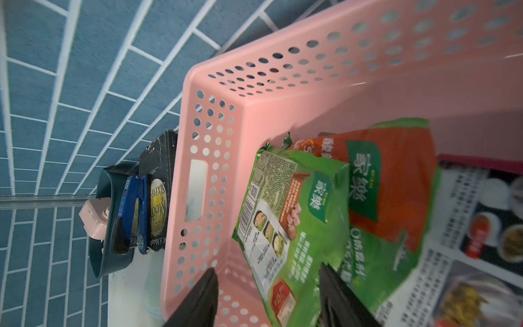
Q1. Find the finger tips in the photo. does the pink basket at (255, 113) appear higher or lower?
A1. higher

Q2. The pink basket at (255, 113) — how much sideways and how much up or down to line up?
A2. left 1.4 cm, up 3.9 cm

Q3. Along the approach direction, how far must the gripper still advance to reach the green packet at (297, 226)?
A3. approximately 4.5 cm

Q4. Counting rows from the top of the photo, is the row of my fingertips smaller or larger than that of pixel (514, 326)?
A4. smaller

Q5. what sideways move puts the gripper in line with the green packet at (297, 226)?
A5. right 2.5 cm

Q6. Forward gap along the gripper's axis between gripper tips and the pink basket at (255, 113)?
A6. approximately 19.6 cm

